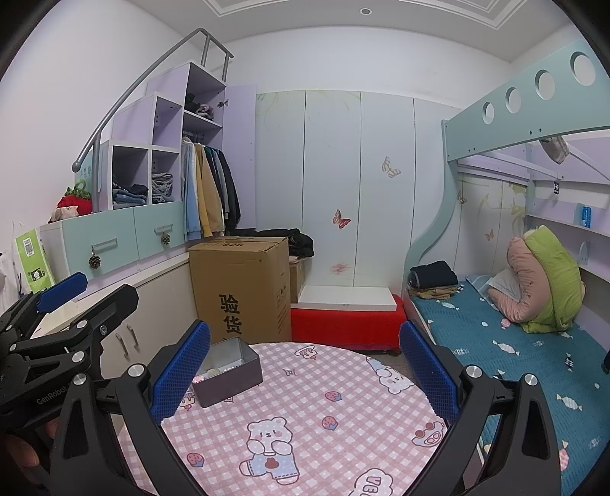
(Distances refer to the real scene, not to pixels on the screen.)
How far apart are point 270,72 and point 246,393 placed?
1.993 meters

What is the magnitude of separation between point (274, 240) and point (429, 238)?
3.671 feet

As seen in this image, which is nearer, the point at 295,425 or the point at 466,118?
the point at 295,425

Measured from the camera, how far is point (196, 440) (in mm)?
266

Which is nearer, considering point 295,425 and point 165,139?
point 295,425

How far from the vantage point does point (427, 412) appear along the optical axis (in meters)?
0.316

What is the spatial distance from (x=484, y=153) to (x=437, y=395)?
4.500 ft

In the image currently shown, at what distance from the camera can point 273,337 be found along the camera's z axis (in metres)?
1.121

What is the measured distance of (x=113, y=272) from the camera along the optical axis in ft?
2.386

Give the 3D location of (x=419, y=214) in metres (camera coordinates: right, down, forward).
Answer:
(0.808, -0.298, 1.542)

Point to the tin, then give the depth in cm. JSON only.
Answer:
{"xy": [229, 372], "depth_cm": 37.1}

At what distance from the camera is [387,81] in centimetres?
132.7

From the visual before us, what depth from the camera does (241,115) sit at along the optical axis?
1464 mm

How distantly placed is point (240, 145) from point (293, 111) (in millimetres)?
456

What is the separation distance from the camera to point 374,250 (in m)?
1.662

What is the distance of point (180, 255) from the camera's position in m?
1.154

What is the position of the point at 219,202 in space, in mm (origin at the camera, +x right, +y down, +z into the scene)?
(-523, -316, 1319)

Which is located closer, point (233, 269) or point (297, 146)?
point (233, 269)
